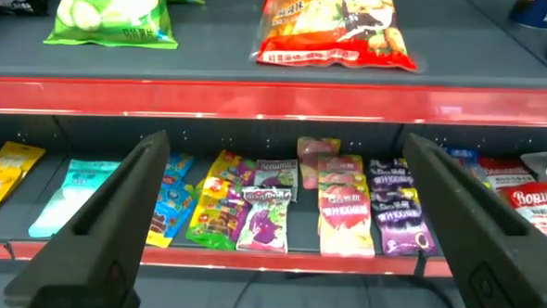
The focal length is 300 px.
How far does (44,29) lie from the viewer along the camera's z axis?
413 millimetres

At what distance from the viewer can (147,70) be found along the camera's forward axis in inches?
13.30

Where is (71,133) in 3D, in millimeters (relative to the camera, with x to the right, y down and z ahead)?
(-528, -54, 780)

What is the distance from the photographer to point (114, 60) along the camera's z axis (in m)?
0.354

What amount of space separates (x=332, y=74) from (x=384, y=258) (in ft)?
1.506

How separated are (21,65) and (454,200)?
44.1 cm

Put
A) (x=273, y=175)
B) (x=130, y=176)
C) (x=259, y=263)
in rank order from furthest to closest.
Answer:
(x=273, y=175), (x=259, y=263), (x=130, y=176)

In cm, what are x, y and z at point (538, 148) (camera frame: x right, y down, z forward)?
(70.6, -1.4, 83.0)

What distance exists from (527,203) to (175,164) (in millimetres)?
811

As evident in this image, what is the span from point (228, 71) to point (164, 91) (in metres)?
0.073

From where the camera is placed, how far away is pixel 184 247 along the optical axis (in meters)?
0.633

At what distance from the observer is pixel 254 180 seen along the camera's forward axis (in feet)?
2.440

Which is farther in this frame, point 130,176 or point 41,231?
point 41,231

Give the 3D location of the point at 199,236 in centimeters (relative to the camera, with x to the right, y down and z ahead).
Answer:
(-15.6, 17.4, 63.9)

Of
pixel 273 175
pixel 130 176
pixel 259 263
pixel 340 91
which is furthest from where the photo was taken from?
pixel 273 175

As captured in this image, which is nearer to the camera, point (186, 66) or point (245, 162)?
point (186, 66)

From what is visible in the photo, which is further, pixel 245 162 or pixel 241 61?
pixel 245 162

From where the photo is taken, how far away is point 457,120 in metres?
0.343

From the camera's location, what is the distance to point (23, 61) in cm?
34.8

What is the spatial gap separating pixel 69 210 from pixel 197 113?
1.737ft

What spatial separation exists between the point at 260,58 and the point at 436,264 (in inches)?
22.58

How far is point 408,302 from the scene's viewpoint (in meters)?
0.954

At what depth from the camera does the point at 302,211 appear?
2.304 feet
